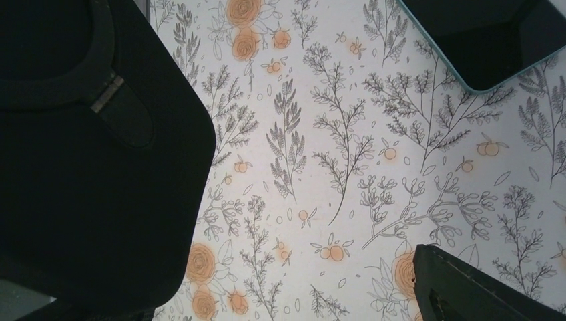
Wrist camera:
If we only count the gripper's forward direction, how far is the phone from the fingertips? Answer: 15.4 cm
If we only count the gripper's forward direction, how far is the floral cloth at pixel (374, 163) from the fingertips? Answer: 14.2 cm
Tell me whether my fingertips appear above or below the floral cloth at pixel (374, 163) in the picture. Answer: below
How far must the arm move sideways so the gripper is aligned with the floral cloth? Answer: 6.8 cm to the right
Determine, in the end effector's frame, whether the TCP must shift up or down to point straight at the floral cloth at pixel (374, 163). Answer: down
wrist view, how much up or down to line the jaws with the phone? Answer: 6.6 cm up
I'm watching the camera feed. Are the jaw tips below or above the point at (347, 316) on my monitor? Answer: above
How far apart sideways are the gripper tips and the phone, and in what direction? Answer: 14.3 cm to the right
